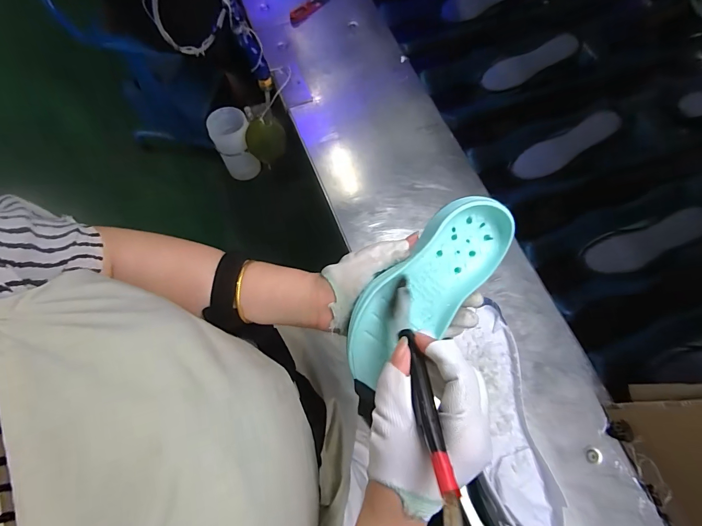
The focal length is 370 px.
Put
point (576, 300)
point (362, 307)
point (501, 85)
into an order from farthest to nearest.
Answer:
point (501, 85) → point (576, 300) → point (362, 307)

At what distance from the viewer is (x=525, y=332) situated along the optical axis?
19.22 inches

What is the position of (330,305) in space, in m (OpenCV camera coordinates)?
(-0.018, 0.038, 0.326)

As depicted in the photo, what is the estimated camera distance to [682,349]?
1.677 feet

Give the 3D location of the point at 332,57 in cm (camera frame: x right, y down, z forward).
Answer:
(-3.3, -36.2, 64.6)

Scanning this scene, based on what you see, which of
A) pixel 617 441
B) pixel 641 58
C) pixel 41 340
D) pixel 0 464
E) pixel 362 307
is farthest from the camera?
pixel 641 58

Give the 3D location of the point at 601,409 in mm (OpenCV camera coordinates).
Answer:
(313, 183, 459)

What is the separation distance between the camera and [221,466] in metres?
0.204

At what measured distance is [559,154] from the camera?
0.610m

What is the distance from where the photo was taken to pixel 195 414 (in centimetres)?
20.6

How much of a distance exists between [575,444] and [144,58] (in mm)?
1233

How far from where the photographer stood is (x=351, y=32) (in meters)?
0.666

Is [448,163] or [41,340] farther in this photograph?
[448,163]

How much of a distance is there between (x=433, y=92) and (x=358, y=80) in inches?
5.73

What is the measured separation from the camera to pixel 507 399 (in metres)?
0.442

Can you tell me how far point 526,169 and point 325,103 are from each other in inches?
14.17

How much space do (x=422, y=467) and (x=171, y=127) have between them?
4.168 ft

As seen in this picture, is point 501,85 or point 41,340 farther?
point 501,85

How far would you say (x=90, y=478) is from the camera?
158 millimetres

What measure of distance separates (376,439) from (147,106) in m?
1.260

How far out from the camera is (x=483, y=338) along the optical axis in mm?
467

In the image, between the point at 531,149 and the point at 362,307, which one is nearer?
the point at 362,307

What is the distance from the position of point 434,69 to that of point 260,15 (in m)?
0.340
